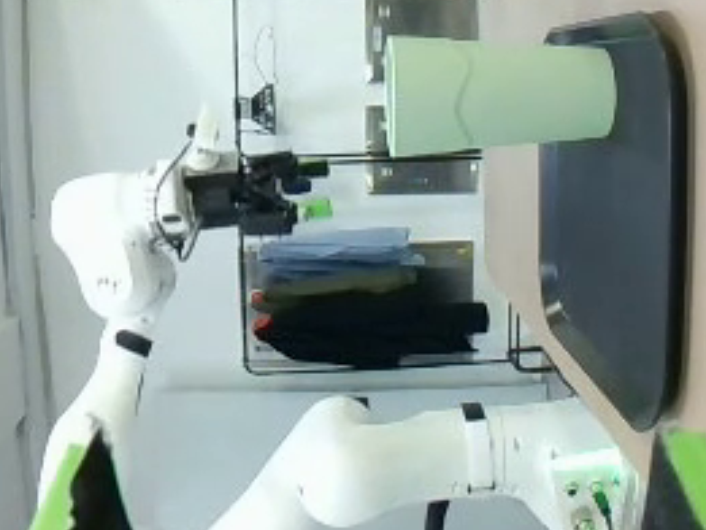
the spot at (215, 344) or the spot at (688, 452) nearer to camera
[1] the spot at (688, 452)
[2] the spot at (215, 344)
[1] the spot at (688, 452)

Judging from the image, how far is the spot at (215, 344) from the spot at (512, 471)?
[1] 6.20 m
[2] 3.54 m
[2] 3.54 m

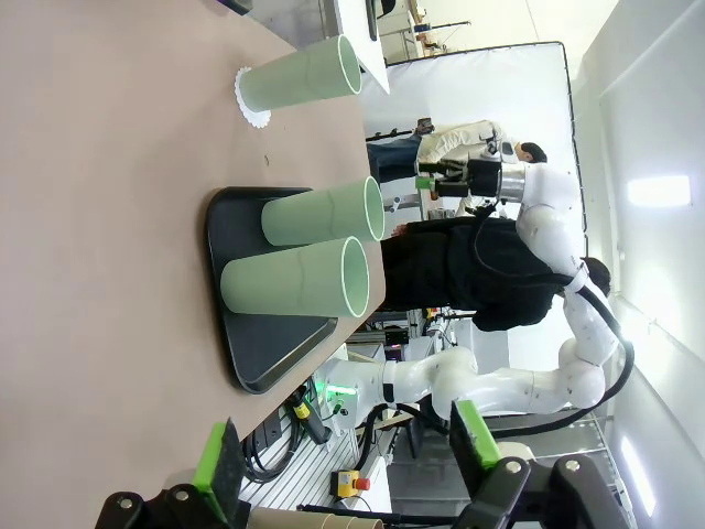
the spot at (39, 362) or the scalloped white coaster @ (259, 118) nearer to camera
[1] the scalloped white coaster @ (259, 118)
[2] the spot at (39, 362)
[2] the spot at (39, 362)

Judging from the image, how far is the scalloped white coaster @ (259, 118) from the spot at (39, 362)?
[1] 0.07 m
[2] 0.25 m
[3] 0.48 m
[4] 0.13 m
[3] 0.48 m

